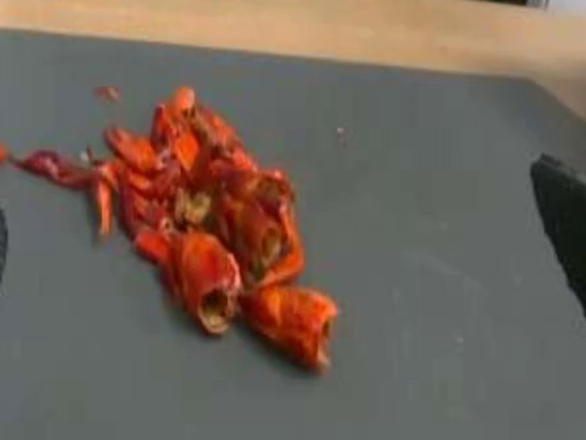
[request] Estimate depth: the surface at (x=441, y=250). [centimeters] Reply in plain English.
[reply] The surface at (x=441, y=250) lies at roughly 42.0 cm from the camera.
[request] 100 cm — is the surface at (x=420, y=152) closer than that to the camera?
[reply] yes
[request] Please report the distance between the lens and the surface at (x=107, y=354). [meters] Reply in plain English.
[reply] The depth of the surface at (x=107, y=354) is 0.286 m.
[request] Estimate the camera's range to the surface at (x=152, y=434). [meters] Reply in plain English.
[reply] The distance between the lens and the surface at (x=152, y=434) is 0.264 m.
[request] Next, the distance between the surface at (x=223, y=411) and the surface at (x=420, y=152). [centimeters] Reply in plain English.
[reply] The direct distance between the surface at (x=223, y=411) and the surface at (x=420, y=152) works out to 29.2 cm.
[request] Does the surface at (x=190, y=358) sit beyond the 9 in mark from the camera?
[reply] yes
